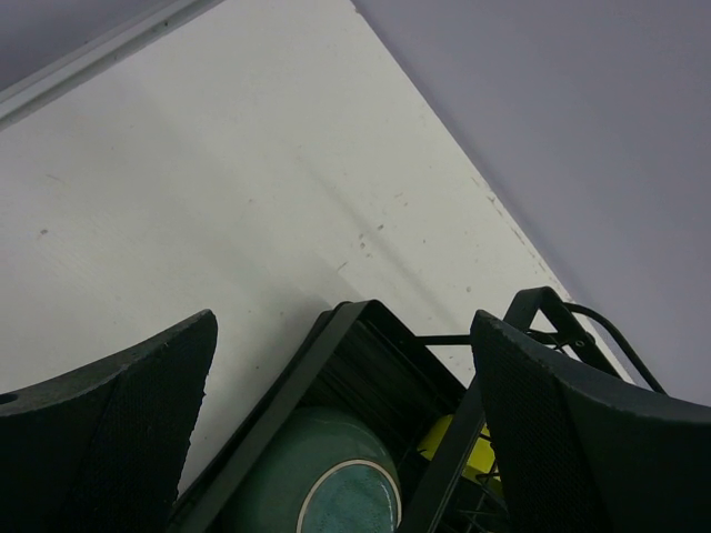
Which way should I jog the tool to line it up with the teal bowl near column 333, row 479, left or right?
(a) right (b) left
b
How far should the end effector advance along its axis to be level with the teal bowl? Measure in centimetres.
1.7cm.
